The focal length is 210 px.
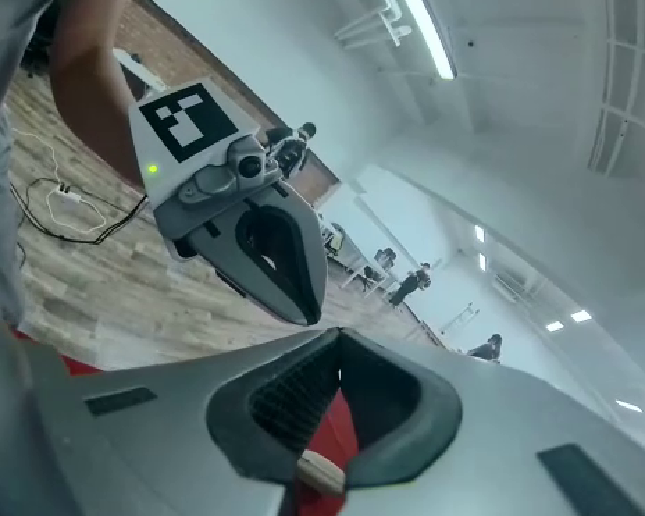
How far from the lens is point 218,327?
1669 mm

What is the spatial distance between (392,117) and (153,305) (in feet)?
14.71

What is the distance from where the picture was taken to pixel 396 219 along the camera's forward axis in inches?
198.35

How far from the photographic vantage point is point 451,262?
694.4 cm

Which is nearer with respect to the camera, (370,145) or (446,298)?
(370,145)

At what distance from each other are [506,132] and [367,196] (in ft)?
9.30

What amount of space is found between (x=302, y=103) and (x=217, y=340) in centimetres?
335.2

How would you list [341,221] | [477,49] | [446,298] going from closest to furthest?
[477,49], [341,221], [446,298]

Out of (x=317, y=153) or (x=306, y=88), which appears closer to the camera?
(x=306, y=88)

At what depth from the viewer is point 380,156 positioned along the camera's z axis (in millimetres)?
3748

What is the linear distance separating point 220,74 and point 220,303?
3089 millimetres

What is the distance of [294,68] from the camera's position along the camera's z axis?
7.807 ft

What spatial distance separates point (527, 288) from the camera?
4.87 meters

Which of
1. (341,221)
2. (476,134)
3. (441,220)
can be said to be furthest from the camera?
(441,220)

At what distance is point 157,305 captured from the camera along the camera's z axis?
1.34m

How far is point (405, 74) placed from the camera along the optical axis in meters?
2.20

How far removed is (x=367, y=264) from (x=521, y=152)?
378.5 centimetres

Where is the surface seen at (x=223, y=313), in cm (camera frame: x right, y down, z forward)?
(-88.9, 51.1, 180.9)

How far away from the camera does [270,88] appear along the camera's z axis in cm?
250.0

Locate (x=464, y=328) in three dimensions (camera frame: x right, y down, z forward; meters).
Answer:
(4.726, 2.554, 6.102)

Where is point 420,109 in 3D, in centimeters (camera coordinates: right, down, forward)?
(171.6, -260.6, 287.8)

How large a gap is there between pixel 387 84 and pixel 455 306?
7020mm

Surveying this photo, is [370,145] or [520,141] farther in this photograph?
[370,145]
